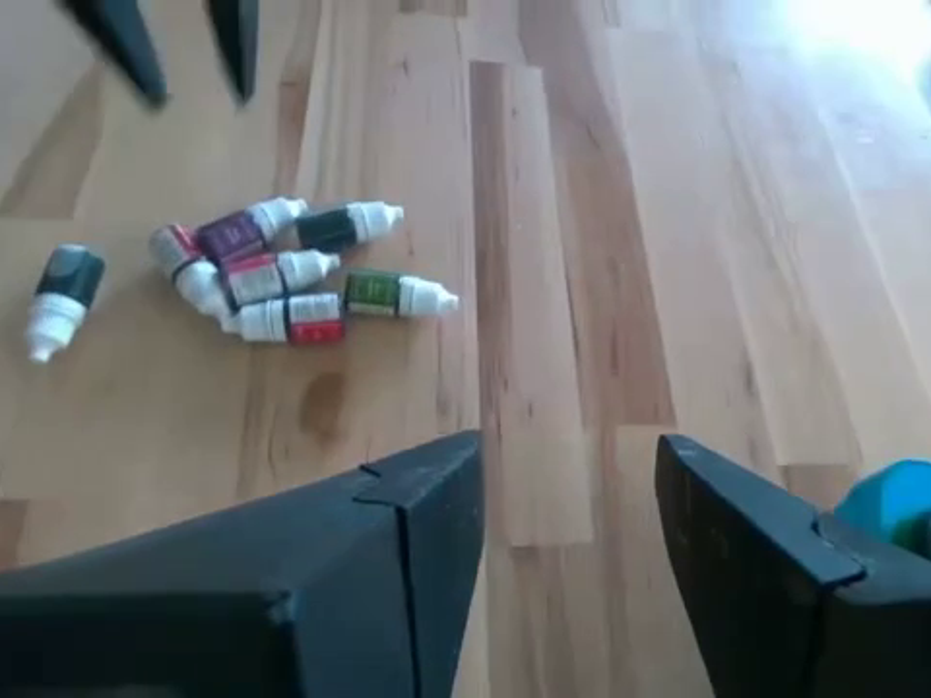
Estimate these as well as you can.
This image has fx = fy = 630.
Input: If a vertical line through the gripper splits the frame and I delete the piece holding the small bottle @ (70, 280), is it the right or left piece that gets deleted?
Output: left
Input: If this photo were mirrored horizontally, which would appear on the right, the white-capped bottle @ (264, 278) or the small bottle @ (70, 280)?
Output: the small bottle
